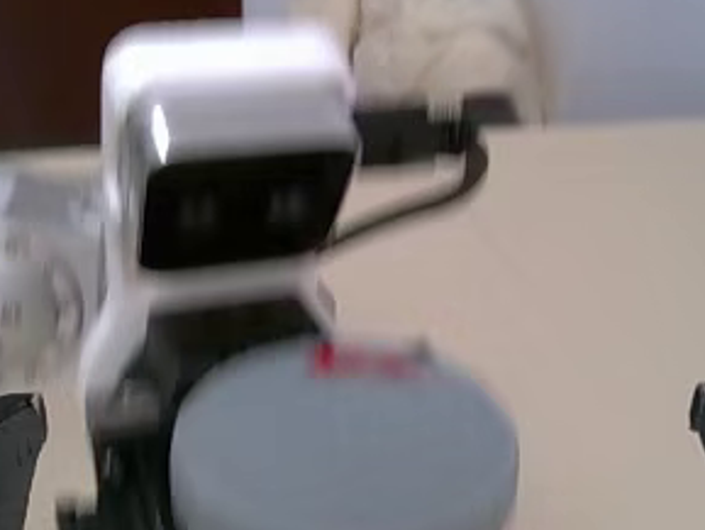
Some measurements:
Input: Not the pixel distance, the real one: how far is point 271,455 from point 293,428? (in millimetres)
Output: 7 millimetres or so.
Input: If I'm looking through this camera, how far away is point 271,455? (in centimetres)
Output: About 13.6 centimetres from the camera.
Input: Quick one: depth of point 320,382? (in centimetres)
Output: Roughly 15.4 centimetres.
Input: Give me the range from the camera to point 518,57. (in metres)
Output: 1.316 metres or so.
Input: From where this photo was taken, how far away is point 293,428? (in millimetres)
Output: The camera is 142 millimetres from point 293,428.
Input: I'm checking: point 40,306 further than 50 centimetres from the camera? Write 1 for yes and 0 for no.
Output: 0
